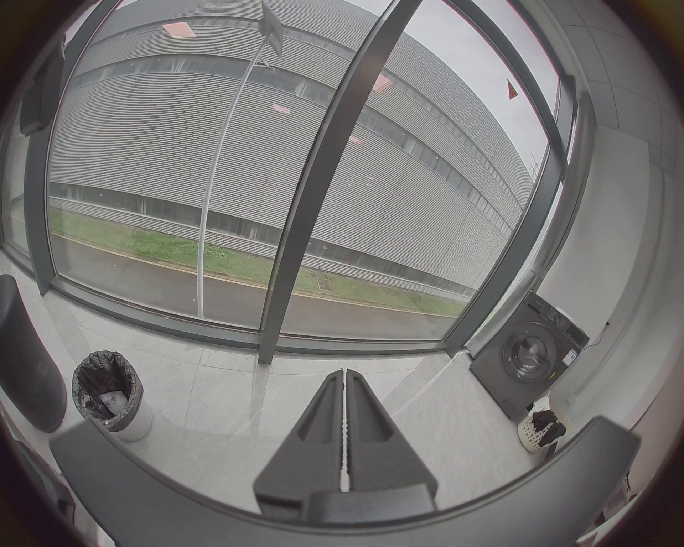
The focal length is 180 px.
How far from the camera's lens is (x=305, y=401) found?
70.2cm
